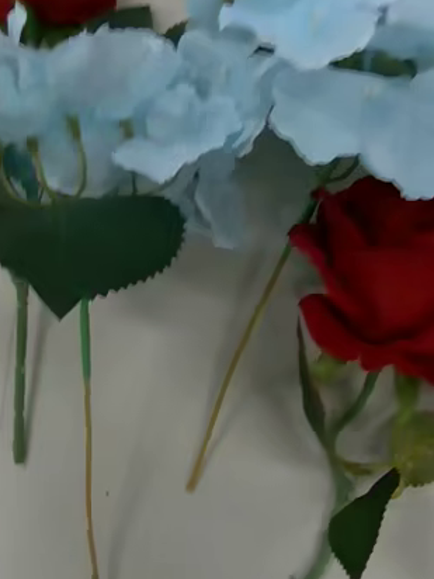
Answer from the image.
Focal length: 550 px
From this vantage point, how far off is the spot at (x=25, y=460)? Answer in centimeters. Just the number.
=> 33.6
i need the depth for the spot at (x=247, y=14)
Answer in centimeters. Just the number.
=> 16.6
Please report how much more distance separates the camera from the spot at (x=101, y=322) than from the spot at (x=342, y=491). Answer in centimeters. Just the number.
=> 5.3
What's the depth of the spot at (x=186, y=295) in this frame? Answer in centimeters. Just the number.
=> 29.2
